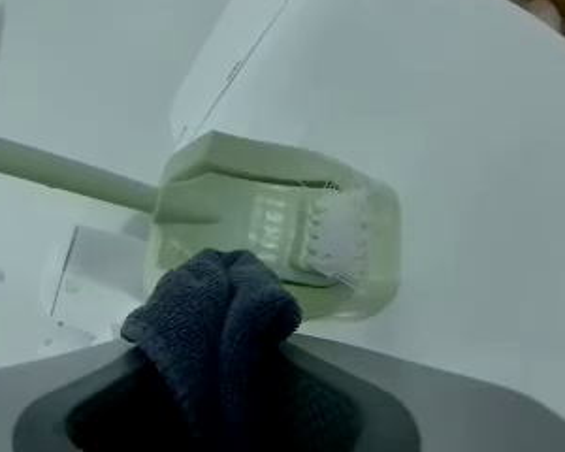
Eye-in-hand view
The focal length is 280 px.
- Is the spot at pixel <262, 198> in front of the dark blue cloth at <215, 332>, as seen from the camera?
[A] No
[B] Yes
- [A] No
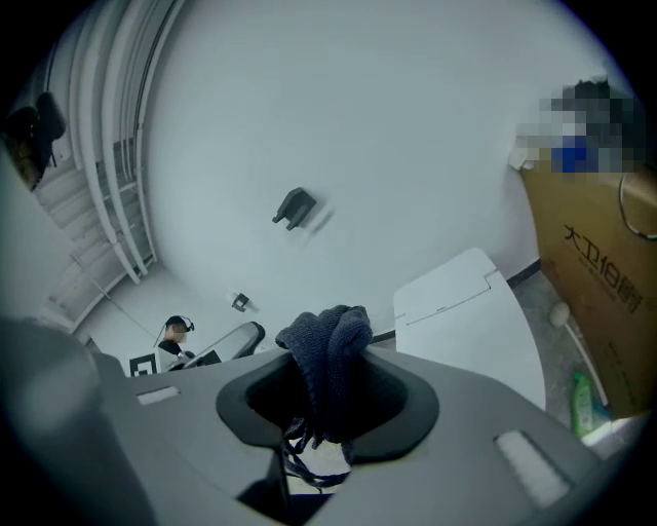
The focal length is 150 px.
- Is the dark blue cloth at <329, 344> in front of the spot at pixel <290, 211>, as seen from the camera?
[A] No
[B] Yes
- [B] Yes
